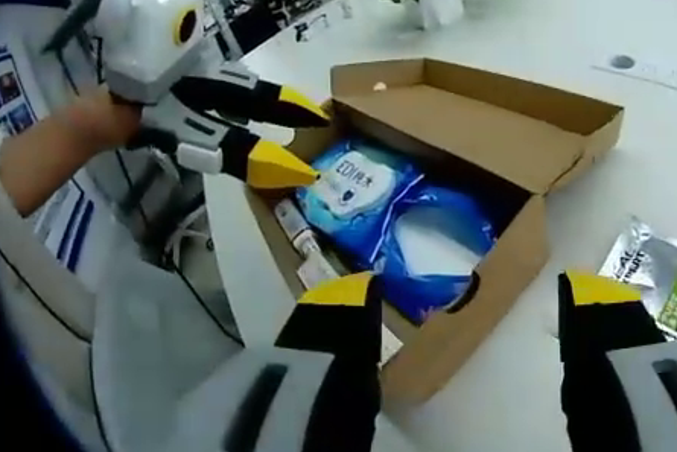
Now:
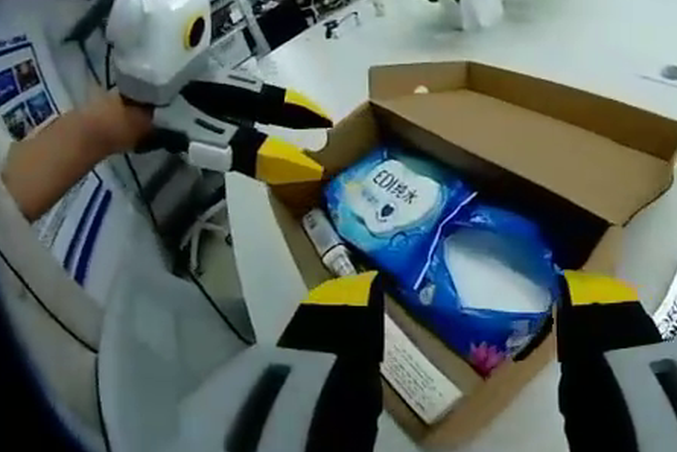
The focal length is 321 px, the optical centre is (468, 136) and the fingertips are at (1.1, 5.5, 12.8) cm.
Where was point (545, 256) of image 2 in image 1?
[484, 228]
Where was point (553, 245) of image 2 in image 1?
[488, 217]
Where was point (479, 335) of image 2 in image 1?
[424, 299]
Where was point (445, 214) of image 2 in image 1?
[396, 194]
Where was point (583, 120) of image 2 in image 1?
[525, 108]
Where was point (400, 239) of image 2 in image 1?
[359, 220]
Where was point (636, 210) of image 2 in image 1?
[555, 180]
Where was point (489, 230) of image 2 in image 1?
[433, 206]
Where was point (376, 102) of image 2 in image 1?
[338, 99]
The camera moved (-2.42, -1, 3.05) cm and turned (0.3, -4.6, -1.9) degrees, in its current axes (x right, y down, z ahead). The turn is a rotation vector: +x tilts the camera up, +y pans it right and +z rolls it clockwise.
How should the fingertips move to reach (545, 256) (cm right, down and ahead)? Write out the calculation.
In image 1: (484, 228)
Lens distortion: too large to triangulate
Depth ≈ 19.2 cm
Right of the camera ≈ 5.0 cm
Down from the camera ≈ 7.7 cm
From the fingertips = (right, down, depth) − fingertips = (5.0, 7.7, 19.2) − (1.1, 5.5, 12.8) = (3.9, 2.2, 6.4) cm
Between the fingers? no
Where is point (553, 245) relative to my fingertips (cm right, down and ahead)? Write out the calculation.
In image 1: (488, 217)
Lens distortion: too large to triangulate
Depth ≈ 19.7 cm
Right of the camera ≈ 5.6 cm
Down from the camera ≈ 7.2 cm
From the fingertips = (right, down, depth) − fingertips = (5.6, 7.2, 19.7) − (1.1, 5.5, 12.8) = (4.5, 1.7, 6.9) cm
Between the fingers? no
